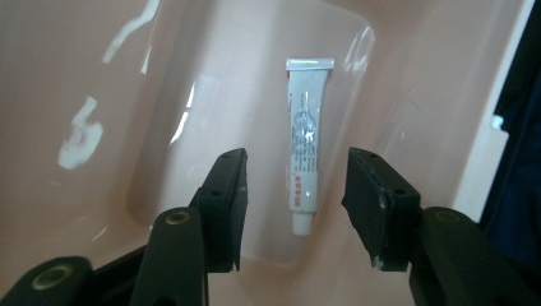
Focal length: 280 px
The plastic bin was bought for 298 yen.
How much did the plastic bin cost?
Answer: The plastic bin cost 298 yen.
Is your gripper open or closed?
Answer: It is open.
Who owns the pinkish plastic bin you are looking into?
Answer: I can't tell from the photo who owns the bin.
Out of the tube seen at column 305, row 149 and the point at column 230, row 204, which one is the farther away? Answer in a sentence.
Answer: It would be the tube seen at column 305, row 149.
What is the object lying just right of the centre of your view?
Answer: A small, pale tube with a cap
